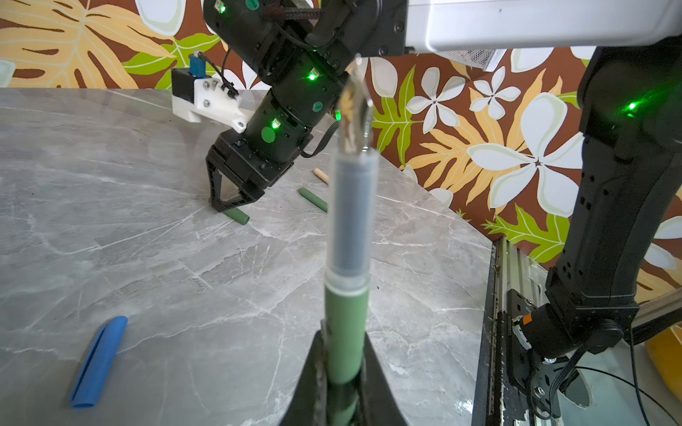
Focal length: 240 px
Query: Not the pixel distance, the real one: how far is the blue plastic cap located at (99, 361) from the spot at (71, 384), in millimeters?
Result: Roughly 20 millimeters
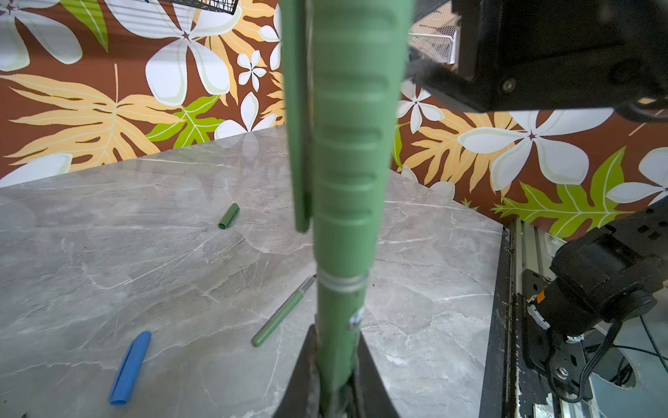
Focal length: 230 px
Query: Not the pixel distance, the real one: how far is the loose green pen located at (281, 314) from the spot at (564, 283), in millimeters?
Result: Roughly 380 millimeters
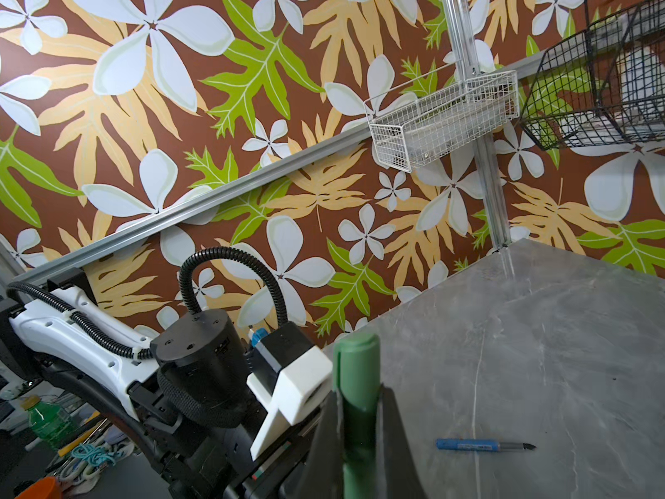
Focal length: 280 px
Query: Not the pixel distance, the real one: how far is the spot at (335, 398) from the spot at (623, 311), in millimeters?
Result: Roughly 588 millimeters
